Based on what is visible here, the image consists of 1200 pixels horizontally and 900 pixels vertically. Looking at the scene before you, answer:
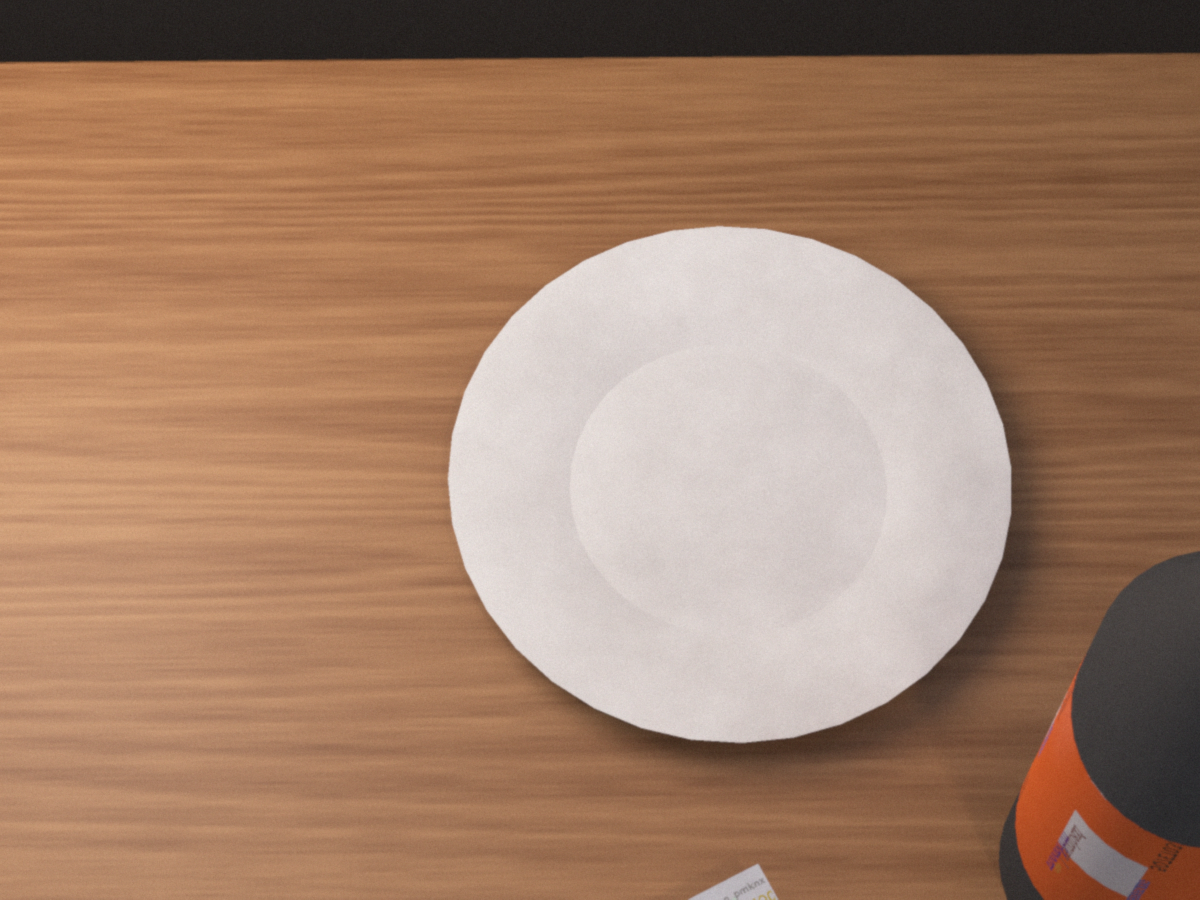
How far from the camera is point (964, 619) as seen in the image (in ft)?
3.089

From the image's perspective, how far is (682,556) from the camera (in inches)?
37.90

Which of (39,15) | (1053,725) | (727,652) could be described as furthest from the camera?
(39,15)

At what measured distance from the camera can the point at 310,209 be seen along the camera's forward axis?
102.4 centimetres

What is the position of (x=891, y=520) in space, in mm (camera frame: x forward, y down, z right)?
(968, 25, 103)

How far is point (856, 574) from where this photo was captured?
960 mm

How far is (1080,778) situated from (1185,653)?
0.084m

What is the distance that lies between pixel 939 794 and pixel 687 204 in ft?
0.799

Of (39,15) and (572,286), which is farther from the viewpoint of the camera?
(39,15)

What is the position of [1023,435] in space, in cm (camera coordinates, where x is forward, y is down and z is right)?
(98.7, -0.5, 15.2)

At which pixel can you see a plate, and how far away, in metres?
[730,484], 0.974 metres

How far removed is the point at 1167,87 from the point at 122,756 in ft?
1.524

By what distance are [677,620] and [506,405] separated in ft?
0.325

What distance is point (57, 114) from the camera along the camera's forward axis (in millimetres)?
1040

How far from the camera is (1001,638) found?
955mm

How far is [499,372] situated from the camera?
0.981 metres

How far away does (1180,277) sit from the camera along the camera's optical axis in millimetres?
1014

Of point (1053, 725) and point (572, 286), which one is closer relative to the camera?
point (1053, 725)
